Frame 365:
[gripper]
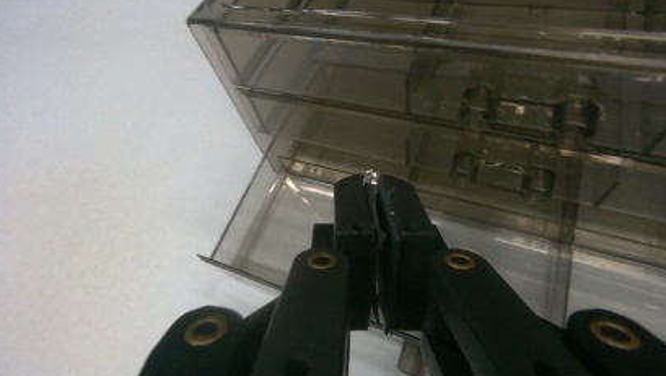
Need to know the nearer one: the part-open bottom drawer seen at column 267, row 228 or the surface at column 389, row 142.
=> the surface at column 389, row 142
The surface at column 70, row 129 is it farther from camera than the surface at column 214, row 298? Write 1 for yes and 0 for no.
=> 1
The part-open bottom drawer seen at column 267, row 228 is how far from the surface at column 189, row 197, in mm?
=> 60 millimeters
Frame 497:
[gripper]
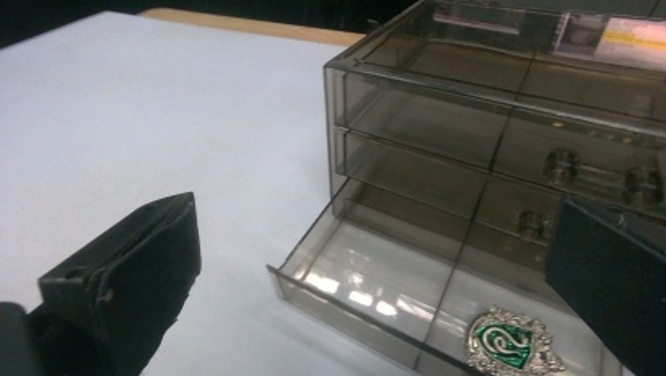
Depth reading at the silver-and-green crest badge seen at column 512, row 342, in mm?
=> 163 millimeters
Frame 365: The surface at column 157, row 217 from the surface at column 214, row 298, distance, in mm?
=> 70 millimeters
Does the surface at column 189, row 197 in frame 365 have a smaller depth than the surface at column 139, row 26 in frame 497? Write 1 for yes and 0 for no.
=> 1
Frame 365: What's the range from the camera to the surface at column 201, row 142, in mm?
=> 244 millimeters
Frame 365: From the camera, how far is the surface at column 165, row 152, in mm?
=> 246 millimeters
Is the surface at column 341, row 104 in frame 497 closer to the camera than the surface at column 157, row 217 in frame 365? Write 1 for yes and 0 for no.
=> 1
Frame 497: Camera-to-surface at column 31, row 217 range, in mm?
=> 247 millimeters
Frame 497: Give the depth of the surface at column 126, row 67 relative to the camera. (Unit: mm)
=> 426 millimeters
